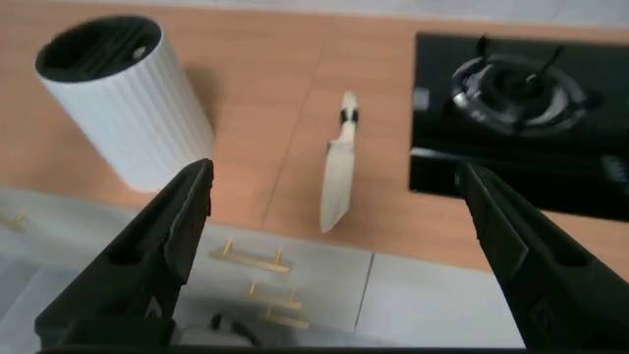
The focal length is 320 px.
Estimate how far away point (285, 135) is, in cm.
53.4
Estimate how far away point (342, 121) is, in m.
0.53
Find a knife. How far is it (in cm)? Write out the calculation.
Location: (335, 192)
Edges: (327, 160), (354, 164)
Apparent span = √((354 - 327)² + (164 - 160)²) = 27 px
Physical span ≈ 4.1 cm
Depth = focal length · physical span / apparent span = 320 · 4.1 / 27 = 48.6 cm
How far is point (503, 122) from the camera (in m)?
0.53
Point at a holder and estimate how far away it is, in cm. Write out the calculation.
Location: (124, 98)
Edges: (81, 129), (180, 66)
Apparent span = √((180 - 81)² + (129 - 66)²) = 117 px
Physical span ≈ 14.0 cm
Depth = focal length · physical span / apparent span = 320 · 14.0 / 117 = 38.3 cm
